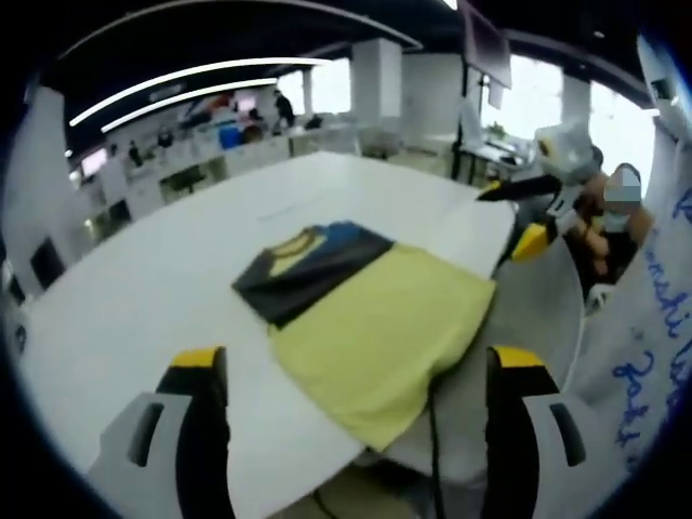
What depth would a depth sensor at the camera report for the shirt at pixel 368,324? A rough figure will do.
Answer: Estimated at 34 centimetres.
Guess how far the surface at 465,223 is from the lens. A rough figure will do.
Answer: It's 61 centimetres away.
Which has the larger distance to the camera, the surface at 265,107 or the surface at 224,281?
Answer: My answer is the surface at 265,107.
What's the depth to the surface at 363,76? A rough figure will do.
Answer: 358 centimetres from the camera.
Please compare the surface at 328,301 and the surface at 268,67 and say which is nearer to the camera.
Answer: The closer one is the surface at 328,301.
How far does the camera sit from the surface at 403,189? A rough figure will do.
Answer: Roughly 81 centimetres.
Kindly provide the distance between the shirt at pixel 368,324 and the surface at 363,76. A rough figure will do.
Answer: That's roughly 486 centimetres.
